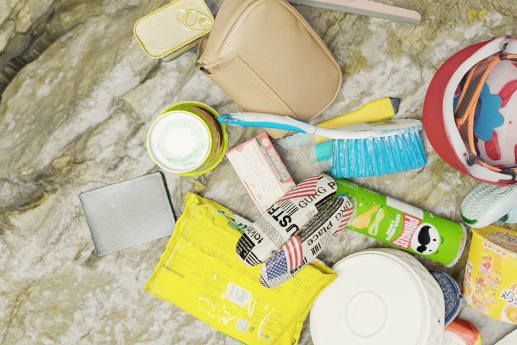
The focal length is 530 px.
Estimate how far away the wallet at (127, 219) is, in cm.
76.3
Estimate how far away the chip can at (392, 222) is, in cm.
79.4
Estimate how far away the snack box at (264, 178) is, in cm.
76.3
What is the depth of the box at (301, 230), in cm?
70.9
